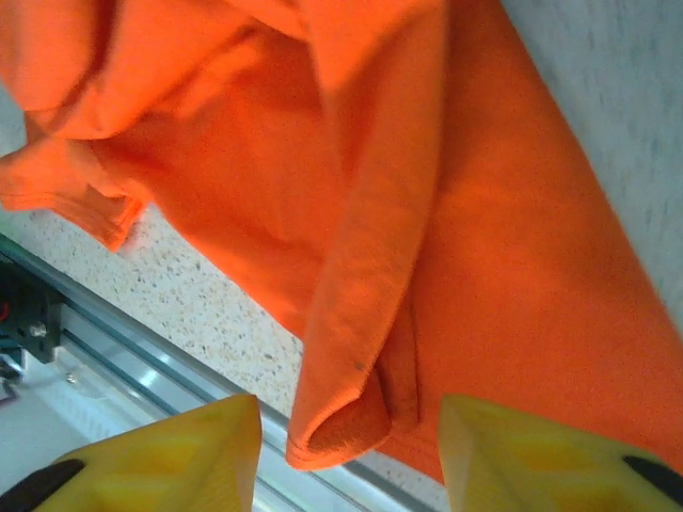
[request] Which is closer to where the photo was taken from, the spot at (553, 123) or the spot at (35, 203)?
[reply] In the depth comparison of the spot at (553, 123) and the spot at (35, 203), the closer one is the spot at (553, 123).
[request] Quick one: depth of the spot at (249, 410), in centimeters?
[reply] The estimated depth of the spot at (249, 410) from the camera is 8.4 cm.
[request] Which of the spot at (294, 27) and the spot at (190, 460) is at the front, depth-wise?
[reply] From the camera's viewpoint, the closer of the spot at (294, 27) and the spot at (190, 460) is the spot at (190, 460).
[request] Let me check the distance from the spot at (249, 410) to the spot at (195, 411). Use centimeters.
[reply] The direct distance between the spot at (249, 410) and the spot at (195, 411) works out to 1.0 cm.
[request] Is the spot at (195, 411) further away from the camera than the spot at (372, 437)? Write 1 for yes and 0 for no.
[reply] 0
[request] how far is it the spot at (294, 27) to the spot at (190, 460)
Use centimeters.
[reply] The segment joining the spot at (294, 27) and the spot at (190, 460) has a length of 15.3 cm.
